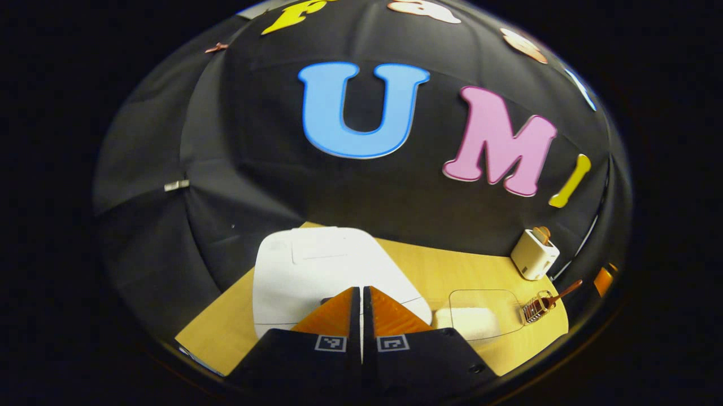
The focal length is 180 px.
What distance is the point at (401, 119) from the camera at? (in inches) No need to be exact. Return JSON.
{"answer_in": 16}

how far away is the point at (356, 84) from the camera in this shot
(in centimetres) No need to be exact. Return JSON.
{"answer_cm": 35}

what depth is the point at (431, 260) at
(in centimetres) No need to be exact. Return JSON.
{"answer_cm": 61}

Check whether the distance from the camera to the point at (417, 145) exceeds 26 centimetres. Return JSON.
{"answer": true}

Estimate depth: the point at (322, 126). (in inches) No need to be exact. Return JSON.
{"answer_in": 17}

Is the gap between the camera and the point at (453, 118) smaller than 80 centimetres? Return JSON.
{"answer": true}

